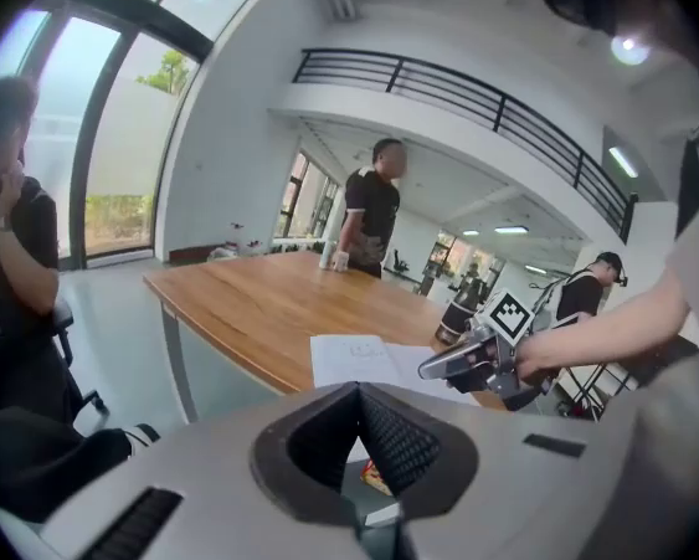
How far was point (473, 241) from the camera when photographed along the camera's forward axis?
4.616 meters

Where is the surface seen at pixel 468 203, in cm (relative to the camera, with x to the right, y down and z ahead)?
(263.5, -174.6, 360.0)

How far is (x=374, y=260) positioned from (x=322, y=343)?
1023mm

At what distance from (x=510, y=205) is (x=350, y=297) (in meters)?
3.815

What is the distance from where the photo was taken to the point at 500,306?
0.734 feet

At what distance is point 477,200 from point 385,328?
4.106m

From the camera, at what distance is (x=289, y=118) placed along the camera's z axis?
8.912 ft

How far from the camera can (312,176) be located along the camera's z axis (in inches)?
187.45

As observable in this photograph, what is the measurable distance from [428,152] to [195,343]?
3491 millimetres

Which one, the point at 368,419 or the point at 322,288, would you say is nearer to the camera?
the point at 368,419

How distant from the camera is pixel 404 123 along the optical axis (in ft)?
6.119

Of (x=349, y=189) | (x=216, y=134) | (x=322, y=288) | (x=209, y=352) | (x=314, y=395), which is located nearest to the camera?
(x=314, y=395)

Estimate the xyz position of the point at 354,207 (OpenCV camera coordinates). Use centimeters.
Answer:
(3.0, -45.0, 113.0)

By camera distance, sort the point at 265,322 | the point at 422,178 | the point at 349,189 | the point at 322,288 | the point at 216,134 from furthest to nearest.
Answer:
the point at 422,178 → the point at 216,134 → the point at 349,189 → the point at 322,288 → the point at 265,322

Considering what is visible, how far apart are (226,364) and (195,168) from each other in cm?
269.9

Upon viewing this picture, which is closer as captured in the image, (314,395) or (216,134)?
(314,395)

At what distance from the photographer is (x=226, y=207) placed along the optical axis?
2.489 metres

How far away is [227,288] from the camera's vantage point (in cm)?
48.2

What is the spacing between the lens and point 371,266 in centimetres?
137.8

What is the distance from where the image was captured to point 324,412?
72mm

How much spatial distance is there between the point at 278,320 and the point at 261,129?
3.346 metres

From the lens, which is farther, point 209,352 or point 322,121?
point 322,121

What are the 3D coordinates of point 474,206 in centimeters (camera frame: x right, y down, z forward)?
(264.6, -158.8, 340.4)
